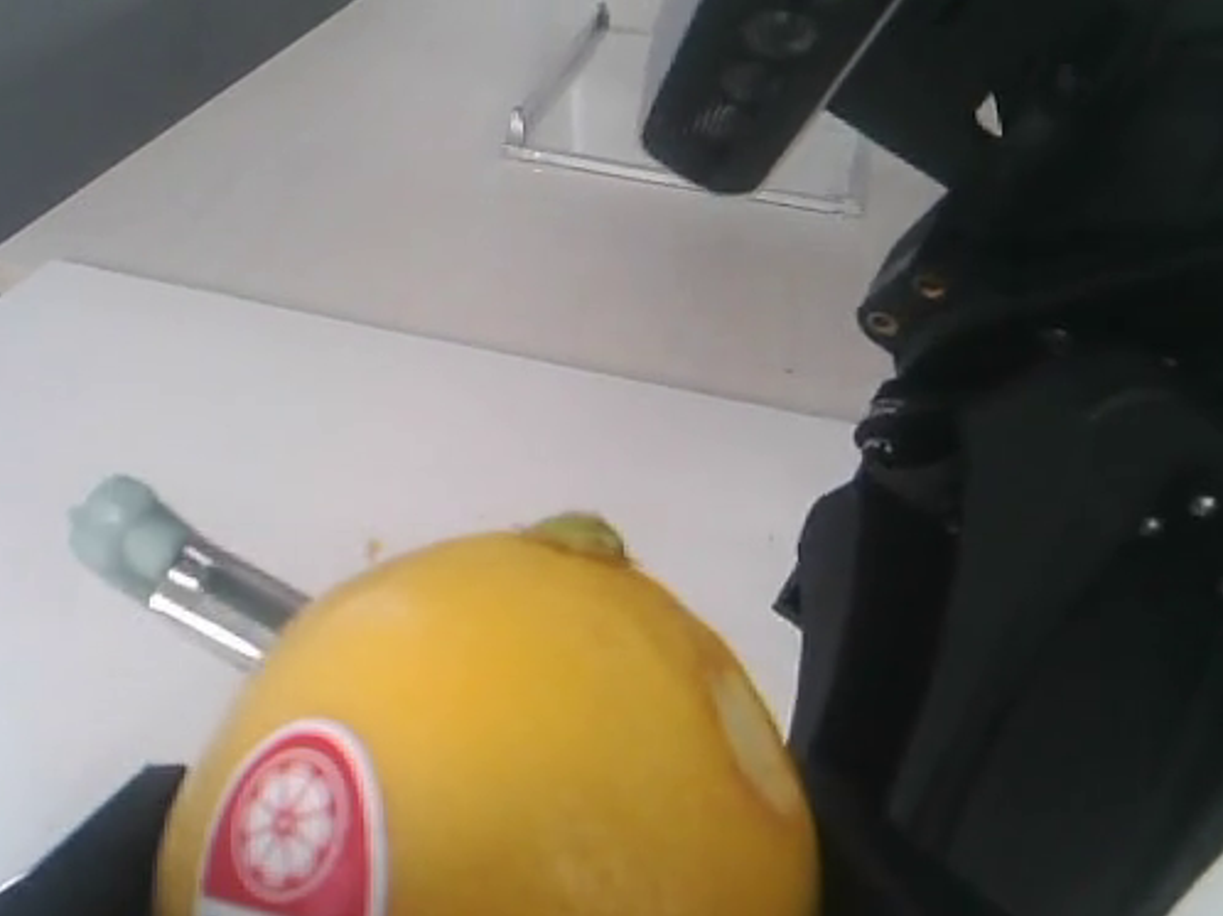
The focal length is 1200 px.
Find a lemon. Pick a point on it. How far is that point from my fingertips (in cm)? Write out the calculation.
Where the fingertips would meet: pixel (484, 849), depth: about 12.0 cm
Lemon: pixel (499, 853), depth: about 8.4 cm
Ahead = object depth - fingertip depth = 8.4 - 12.0 = -3.6 cm
Right of the fingertips: about 0.1 cm
Down from the fingertips: about -0.9 cm
Total distance = sqrt(ahead^2 + right^2 + down^2) = sqrt((-3.6)^2 + 0.1^2 + (-0.9)^2) = 3.7 cm
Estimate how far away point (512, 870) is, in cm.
8.4
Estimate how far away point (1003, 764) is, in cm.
15.2
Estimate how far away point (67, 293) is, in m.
0.633
